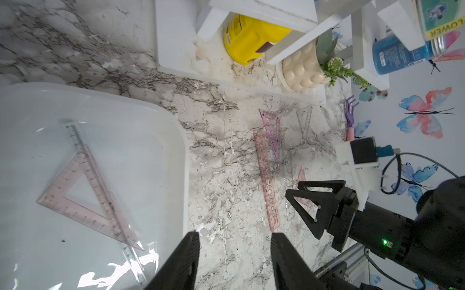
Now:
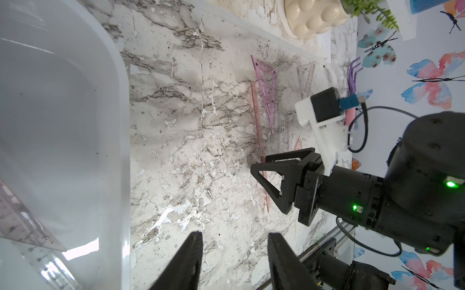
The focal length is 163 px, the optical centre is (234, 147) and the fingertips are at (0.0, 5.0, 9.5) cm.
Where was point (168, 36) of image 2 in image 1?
[203, 107]
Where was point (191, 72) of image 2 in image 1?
[217, 127]
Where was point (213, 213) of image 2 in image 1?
[232, 231]
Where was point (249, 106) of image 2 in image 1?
[259, 146]
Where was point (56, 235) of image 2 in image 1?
[138, 240]
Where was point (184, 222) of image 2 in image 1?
[212, 237]
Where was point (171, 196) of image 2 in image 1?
[203, 216]
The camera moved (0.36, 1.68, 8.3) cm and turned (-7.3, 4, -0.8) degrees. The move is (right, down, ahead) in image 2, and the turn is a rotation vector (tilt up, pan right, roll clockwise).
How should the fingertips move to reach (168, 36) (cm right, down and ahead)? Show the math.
Same point in image 1: (203, 107)
Lens distortion: small, but non-square pixels can throw off triangulation
Depth ≈ 18.7 cm
Right of the camera ≈ -7.6 cm
Down from the camera ≈ -12.0 cm
From the fingertips = (right, down, depth) - fingertips = (-7.6, -12.0, 18.7) - (0.0, 5.0, 9.5) = (-7.6, -17.0, 9.2) cm
Would the fingertips close on that exact spot? no
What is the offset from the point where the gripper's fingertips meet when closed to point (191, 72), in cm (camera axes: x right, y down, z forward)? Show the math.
Same point in image 1: (217, 127)
Lens distortion: small, but non-square pixels can throw off triangulation
Depth ≈ 20.6 cm
Right of the camera ≈ -5.4 cm
Down from the camera ≈ -9.0 cm
From the fingertips = (right, down, depth) - fingertips = (-5.4, -9.0, 20.6) - (0.0, 5.0, 9.5) = (-5.4, -14.0, 11.1) cm
Would the fingertips close on that exact spot? no
